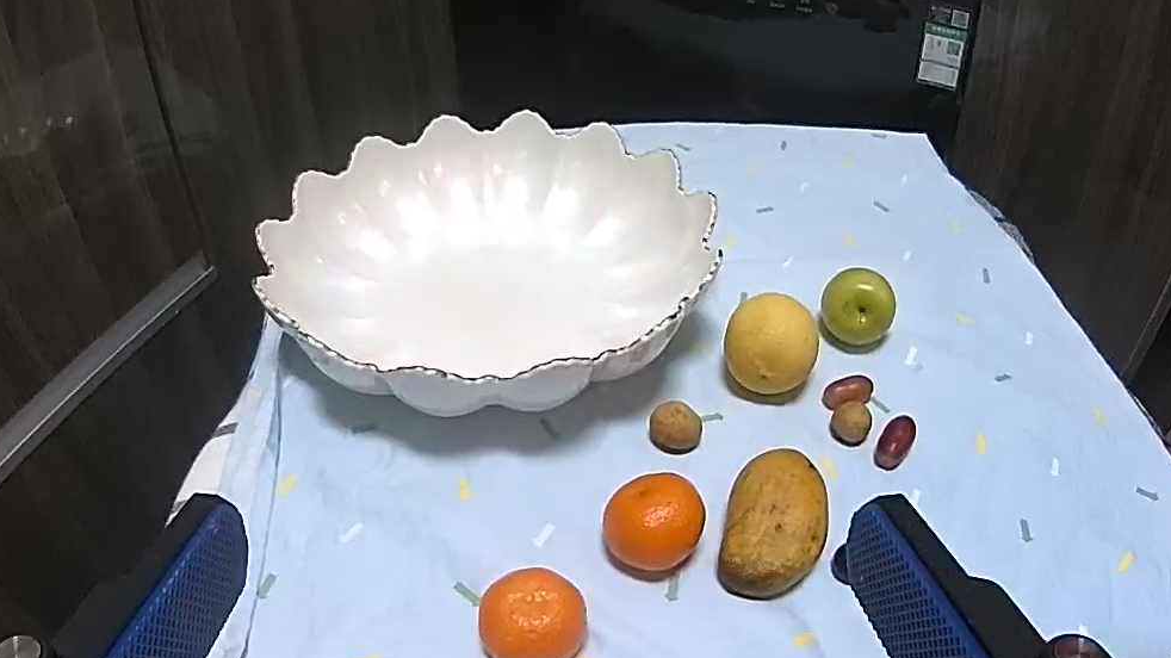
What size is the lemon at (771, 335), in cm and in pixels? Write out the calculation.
True size: about 5.6 cm
Endpoints: (771, 293), (771, 395)
Size in the image = 395 - 293 = 102 px
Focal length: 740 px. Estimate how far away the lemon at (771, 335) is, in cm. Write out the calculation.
Distance from the camera = focal length * true size / size in the image = 740 * 5.6 / 102 = 40.6 cm
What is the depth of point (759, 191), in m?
0.575
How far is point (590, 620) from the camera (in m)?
0.300
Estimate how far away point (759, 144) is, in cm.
63.7
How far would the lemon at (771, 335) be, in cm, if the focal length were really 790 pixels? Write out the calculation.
Distance from the camera = focal length * true size / size in the image = 790 * 5.6 / 102 = 43.4 cm
